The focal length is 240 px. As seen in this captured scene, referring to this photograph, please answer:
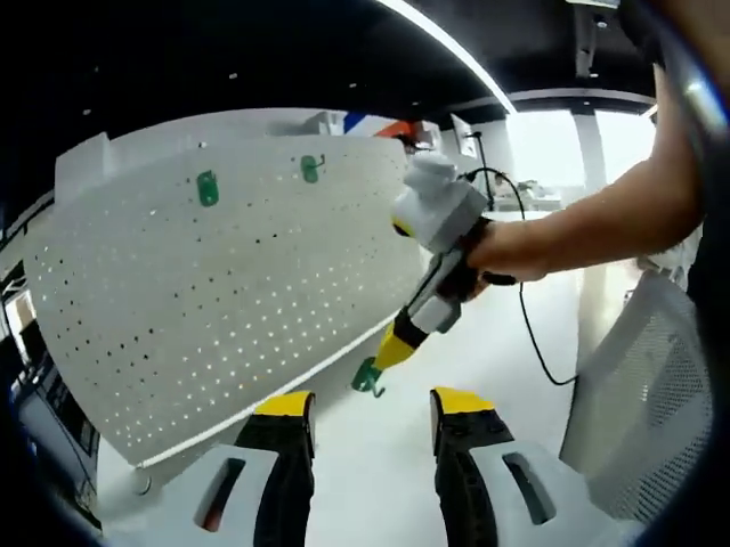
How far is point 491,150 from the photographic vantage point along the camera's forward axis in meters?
4.309

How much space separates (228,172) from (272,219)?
0.090 meters

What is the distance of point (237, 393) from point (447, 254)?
1.078ft

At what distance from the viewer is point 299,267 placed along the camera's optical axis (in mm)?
343

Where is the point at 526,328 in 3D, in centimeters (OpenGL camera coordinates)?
(27.8, -8.8, -35.6)

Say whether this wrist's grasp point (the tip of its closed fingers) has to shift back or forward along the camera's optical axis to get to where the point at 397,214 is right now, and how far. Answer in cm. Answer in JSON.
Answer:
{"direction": "forward", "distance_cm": 7.2}

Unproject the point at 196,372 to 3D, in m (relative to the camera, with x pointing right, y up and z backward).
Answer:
(-0.227, -0.123, -0.243)

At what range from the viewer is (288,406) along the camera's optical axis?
8.7 cm

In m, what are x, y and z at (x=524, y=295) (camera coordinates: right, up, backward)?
(0.346, -0.038, -0.461)

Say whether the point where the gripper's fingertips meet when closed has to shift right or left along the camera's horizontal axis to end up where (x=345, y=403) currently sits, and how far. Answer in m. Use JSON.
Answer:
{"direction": "left", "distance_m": 0.030}

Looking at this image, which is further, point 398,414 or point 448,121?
point 448,121

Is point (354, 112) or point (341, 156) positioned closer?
point (341, 156)

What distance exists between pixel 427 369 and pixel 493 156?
5.539 m

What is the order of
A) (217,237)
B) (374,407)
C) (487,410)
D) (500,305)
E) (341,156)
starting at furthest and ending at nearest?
1. (500,305)
2. (341,156)
3. (374,407)
4. (217,237)
5. (487,410)

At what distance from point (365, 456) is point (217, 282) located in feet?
0.891

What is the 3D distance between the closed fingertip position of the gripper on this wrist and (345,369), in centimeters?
27.2

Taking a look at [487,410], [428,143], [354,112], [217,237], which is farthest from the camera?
[428,143]

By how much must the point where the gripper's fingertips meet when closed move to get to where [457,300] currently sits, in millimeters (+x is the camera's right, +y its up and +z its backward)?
(74, 33, -61)

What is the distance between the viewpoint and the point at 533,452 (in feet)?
0.139

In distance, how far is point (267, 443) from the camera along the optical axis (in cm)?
6.1

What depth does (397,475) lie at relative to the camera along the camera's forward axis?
18.5 centimetres

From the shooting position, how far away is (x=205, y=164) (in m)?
0.226

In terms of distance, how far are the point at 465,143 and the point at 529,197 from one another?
1.517 meters

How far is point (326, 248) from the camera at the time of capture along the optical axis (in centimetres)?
37.3

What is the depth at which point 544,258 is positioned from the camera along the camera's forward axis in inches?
6.57

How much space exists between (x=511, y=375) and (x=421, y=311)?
0.696 ft

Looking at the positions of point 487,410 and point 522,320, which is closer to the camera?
point 487,410
